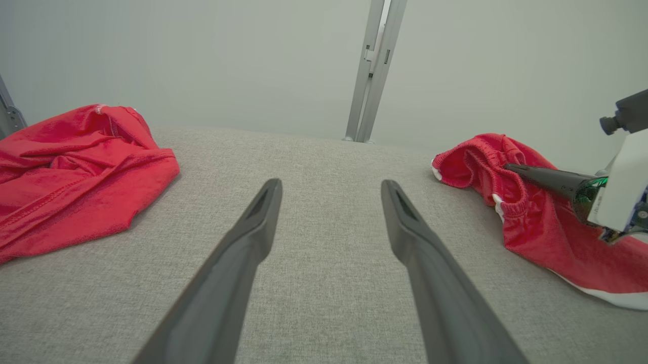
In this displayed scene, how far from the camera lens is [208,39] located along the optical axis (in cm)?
61.4

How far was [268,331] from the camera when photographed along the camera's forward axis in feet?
0.559

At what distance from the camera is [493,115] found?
740mm

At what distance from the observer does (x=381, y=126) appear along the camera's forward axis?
0.753 metres

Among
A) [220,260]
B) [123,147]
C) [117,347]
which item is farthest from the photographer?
[123,147]

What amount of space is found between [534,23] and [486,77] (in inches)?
6.39

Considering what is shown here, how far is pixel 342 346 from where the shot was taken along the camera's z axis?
0.556ft

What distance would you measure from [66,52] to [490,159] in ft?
3.197

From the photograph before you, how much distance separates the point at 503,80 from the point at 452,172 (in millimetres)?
541

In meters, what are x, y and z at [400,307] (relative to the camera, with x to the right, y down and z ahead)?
(0.062, 0.109, 0.196)

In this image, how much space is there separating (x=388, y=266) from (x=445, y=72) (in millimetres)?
637

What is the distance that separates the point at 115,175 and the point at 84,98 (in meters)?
0.688

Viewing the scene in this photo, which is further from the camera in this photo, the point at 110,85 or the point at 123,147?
the point at 110,85

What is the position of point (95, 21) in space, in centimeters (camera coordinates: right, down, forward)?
(-56.0, -37.3, 57.6)

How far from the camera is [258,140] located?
412 mm

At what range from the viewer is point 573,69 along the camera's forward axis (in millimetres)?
668

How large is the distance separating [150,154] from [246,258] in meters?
0.255

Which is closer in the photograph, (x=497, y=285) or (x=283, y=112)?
(x=497, y=285)

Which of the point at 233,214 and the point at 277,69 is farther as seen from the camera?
the point at 277,69

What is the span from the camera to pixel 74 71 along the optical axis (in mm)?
635

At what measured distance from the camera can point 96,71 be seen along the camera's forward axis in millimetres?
637

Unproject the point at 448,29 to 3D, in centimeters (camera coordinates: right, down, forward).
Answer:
(31.9, -36.3, 61.3)

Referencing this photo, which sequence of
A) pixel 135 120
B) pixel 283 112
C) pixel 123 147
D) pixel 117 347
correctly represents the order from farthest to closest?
1. pixel 283 112
2. pixel 135 120
3. pixel 123 147
4. pixel 117 347
